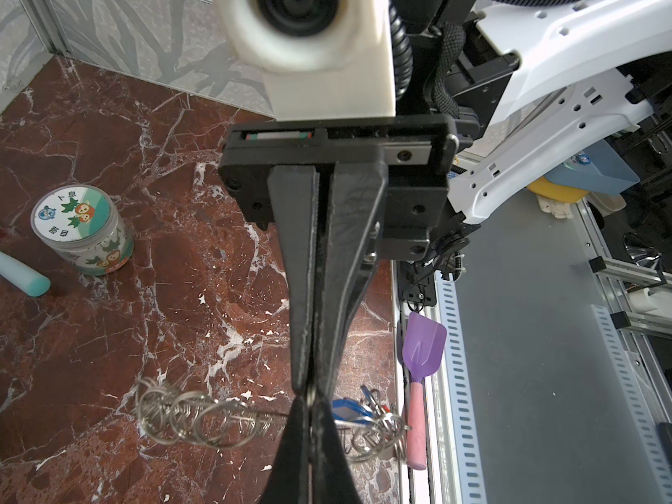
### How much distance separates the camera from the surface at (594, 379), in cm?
~57.0 cm

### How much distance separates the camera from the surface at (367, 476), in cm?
~38.3 cm

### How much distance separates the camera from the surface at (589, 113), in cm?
~31.3 cm

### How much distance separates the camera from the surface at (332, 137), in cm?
~12.3 cm

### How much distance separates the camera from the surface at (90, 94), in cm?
~49.3 cm

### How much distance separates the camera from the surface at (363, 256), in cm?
~10.6 cm

